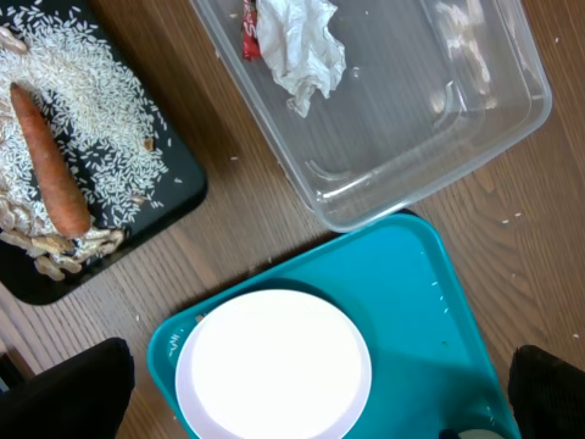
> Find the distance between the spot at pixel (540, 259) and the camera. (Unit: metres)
0.395 m, roughly.
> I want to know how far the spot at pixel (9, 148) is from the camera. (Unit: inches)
The depth is 13.3 in.
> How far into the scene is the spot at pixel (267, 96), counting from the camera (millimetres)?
349 mm from the camera.
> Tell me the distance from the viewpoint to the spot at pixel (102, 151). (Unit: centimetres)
I'd say 34.3 cm.
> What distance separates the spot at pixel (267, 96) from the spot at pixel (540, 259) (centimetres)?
Around 32.3 cm.
